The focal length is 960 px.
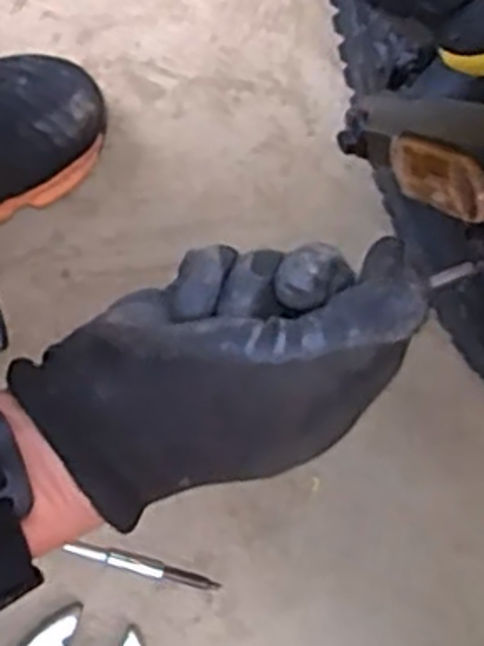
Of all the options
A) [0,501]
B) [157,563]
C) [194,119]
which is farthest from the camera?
[194,119]

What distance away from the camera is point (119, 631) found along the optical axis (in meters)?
0.58

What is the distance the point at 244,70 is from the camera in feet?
2.16

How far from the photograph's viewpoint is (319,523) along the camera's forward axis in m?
0.61

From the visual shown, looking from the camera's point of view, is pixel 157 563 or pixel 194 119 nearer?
pixel 157 563

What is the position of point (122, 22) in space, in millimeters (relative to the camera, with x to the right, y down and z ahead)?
(-84, -210, 656)

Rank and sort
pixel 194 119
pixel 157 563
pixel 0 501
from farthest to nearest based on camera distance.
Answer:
pixel 194 119, pixel 157 563, pixel 0 501

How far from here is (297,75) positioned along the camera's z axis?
66.4 cm

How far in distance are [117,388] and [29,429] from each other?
30 millimetres

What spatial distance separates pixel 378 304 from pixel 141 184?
0.35 meters

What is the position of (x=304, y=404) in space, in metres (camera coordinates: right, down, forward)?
(0.019, 0.025, 0.304)

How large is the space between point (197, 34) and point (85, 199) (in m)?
0.14

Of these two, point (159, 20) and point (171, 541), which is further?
point (159, 20)

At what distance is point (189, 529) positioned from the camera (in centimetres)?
59.7

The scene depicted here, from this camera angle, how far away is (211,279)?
1.093ft

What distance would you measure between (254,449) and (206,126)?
0.39 meters

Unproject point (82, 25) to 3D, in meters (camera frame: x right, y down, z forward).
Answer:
(-0.112, -0.208, 0.655)

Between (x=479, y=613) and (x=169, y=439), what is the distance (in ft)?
1.22

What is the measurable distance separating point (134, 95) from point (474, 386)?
300 mm

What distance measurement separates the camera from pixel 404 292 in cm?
32.9

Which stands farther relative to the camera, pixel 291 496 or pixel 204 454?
pixel 291 496

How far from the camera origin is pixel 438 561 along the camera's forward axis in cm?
60.6

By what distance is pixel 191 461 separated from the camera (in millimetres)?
298
